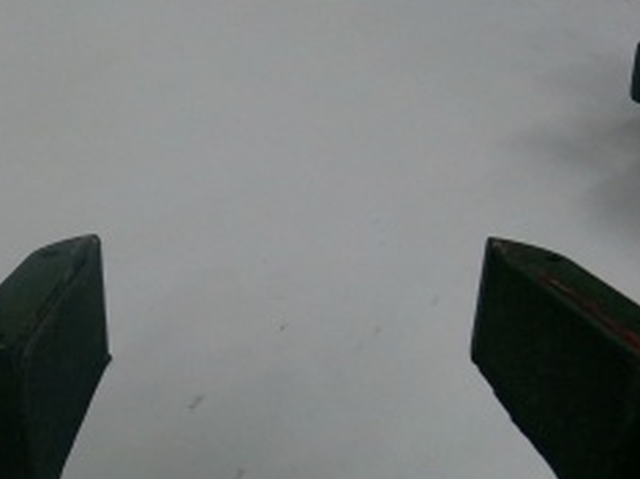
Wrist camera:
Prompt: Which one is less deep in the scene, the surface at [284, 450] or the surface at [431, 308]?
Response: The surface at [284, 450] is closest.

Prompt: How much distance separates the camera from the surface at [219, 142]? Roughly is fine.
Response: That's 0.23 meters.

Prompt: Out of the surface at [559, 72] and the surface at [309, 338], which one is the farther away?
Response: My answer is the surface at [559, 72].

Prompt: Depth reading at the surface at [118, 387]? Roughly is fine.
Response: It's about 0.15 meters away.

Prompt: The surface at [284, 450] from the surface at [309, 338], distance? Roughly is fine.
Response: The distance is about 0.04 meters.

